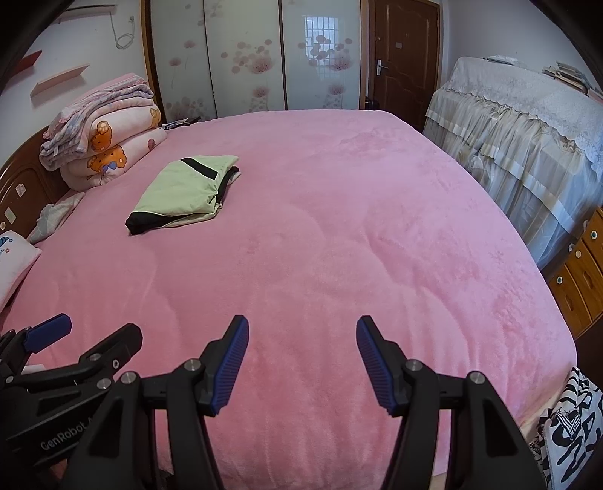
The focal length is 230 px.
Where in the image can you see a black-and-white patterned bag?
[568,426]

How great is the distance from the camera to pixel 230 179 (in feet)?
1.983

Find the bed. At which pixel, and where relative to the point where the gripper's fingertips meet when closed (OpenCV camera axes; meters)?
(338, 234), offset (0.068, -0.085, 0.308)

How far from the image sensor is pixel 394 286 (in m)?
0.349

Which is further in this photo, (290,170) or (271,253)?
(290,170)

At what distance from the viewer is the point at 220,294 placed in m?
0.351

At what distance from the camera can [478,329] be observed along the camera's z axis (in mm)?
271

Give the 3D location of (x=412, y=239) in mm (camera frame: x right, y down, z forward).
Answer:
(213, -39, 411)

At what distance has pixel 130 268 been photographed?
394 mm

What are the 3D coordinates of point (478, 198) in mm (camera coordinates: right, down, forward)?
(508, -175, 505)

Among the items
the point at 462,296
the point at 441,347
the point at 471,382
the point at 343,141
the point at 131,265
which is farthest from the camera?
the point at 343,141

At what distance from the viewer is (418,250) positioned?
39.1cm

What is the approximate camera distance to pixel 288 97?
68.20 inches

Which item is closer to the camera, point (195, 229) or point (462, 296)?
point (462, 296)

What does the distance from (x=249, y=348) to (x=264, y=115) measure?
4.604 feet

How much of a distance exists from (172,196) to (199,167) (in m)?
0.158

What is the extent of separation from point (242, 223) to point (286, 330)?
26.0 centimetres

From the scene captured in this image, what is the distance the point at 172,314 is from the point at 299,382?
0.749 ft

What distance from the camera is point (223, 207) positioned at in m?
0.520
